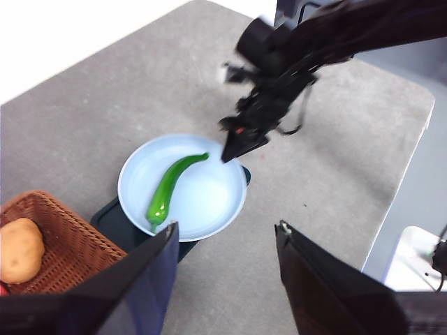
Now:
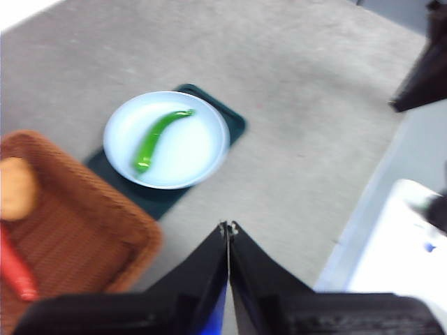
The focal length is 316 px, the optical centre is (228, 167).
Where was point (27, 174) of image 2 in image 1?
[36, 235]
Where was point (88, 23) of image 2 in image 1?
[99, 84]
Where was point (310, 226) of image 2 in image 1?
hidden
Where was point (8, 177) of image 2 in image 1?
[18, 239]
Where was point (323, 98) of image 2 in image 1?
[324, 147]
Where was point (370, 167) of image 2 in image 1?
[376, 215]
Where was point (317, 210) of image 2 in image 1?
hidden
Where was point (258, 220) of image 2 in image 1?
[265, 274]
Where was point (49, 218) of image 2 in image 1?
[57, 278]
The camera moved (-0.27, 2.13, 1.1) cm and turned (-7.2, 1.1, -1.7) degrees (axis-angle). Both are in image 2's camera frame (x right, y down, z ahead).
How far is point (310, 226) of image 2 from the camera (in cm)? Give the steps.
Match in image 1: hidden, so can't triangulate
Estimated depth ~ 51.2 cm
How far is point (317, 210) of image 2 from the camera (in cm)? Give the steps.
Match in image 1: hidden, so can't triangulate
Estimated depth ~ 52.8 cm
